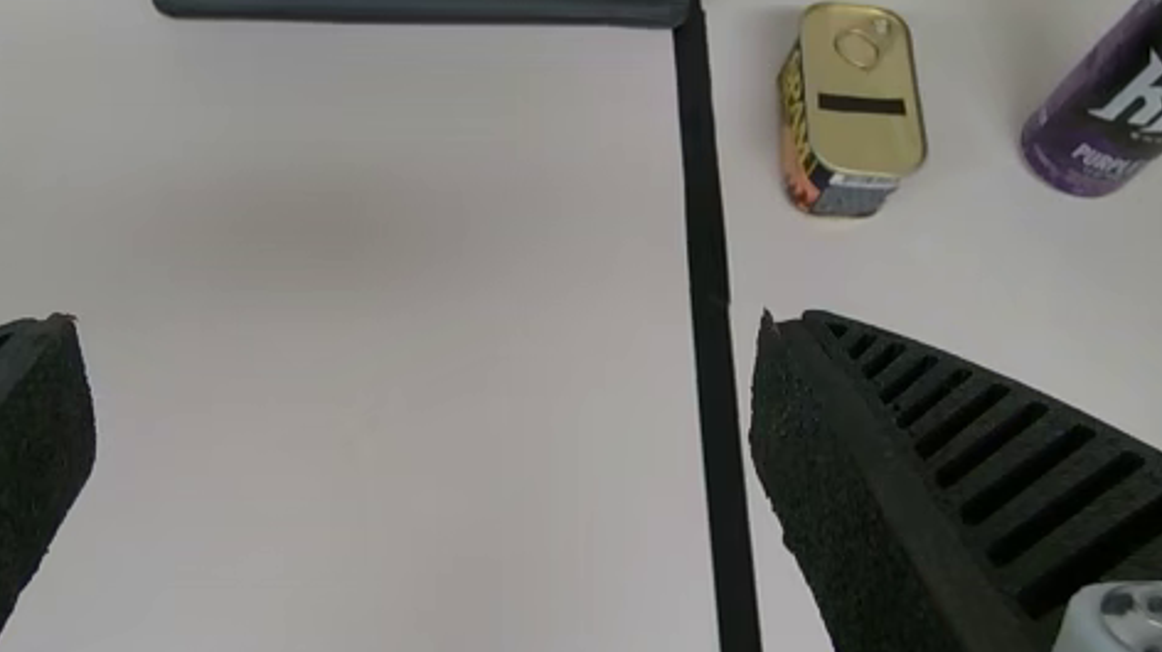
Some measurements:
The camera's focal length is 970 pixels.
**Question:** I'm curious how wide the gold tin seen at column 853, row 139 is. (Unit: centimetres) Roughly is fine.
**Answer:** 6cm

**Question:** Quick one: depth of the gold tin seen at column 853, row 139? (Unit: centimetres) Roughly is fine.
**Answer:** 46cm

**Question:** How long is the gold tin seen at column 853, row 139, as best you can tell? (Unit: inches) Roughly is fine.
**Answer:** 4in

